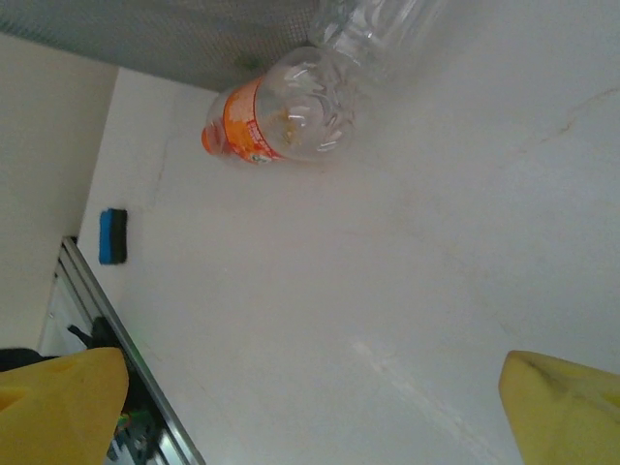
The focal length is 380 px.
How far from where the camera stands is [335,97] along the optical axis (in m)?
0.228

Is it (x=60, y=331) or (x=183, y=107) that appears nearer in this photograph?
(x=183, y=107)

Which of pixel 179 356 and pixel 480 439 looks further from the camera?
pixel 179 356

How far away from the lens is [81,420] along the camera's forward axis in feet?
0.256

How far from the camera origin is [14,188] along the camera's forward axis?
562mm

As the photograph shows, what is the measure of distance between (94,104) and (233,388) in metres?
0.496

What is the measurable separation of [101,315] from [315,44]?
1.536 ft

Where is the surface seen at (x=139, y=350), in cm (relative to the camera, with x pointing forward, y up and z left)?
(43.6, -13.6, 19.4)

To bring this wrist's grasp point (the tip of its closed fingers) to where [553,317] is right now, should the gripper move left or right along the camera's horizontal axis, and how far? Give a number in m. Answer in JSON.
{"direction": "right", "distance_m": 0.110}

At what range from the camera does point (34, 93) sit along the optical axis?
52.6cm

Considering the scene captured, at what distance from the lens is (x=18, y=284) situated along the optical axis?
62.9 cm

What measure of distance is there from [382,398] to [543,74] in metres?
0.193

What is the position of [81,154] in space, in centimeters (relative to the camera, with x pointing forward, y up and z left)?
(59.9, 12.4, 35.9)

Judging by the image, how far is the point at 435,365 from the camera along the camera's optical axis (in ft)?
0.676

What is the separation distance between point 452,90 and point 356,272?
0.120 meters

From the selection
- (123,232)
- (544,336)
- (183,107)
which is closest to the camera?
(544,336)

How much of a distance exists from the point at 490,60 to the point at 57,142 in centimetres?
60.6

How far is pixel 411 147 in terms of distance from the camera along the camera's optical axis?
0.734 feet

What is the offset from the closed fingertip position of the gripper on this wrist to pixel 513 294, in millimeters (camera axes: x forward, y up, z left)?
(89, 3, -98)

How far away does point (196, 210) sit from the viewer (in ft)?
1.222

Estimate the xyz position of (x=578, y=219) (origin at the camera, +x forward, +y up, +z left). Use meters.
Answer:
(0.167, 0.006, -0.120)

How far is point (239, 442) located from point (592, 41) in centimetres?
34.6

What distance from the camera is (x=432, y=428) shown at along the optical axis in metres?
0.205

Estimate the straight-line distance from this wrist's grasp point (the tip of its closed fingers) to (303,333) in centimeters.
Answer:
18.0

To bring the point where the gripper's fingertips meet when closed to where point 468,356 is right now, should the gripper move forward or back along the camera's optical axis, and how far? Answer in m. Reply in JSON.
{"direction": "forward", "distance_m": 0.101}

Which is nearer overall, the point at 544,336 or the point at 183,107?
the point at 544,336

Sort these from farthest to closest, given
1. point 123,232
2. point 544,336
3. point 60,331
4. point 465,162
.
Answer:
point 60,331 → point 123,232 → point 465,162 → point 544,336
